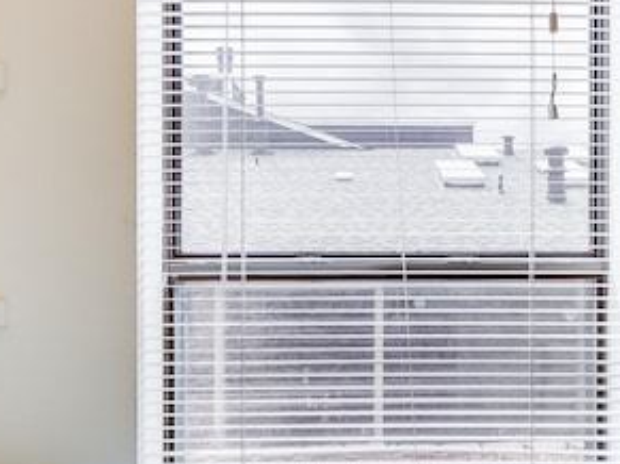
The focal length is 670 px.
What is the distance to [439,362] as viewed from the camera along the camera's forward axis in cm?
140

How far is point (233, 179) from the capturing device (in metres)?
1.44

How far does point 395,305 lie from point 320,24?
617 mm

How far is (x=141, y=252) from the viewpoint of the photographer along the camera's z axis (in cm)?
144

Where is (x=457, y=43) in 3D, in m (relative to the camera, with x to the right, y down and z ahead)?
(0.32, -0.40, 1.41)

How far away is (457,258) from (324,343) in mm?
340

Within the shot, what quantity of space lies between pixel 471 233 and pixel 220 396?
2.11ft

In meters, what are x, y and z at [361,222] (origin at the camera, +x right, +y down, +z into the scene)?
(0.11, -0.02, 1.42)

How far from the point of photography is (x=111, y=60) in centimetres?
144

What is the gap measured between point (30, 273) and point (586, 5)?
1295mm

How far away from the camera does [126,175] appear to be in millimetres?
1431

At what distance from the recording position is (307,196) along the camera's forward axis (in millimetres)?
1428

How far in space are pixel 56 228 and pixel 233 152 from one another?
394mm

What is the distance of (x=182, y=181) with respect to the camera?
147 centimetres

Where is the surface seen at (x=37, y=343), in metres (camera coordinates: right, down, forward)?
(-0.55, 0.23, 1.43)

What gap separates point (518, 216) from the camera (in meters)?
1.39

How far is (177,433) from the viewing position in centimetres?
147

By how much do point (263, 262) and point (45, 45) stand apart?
624 millimetres
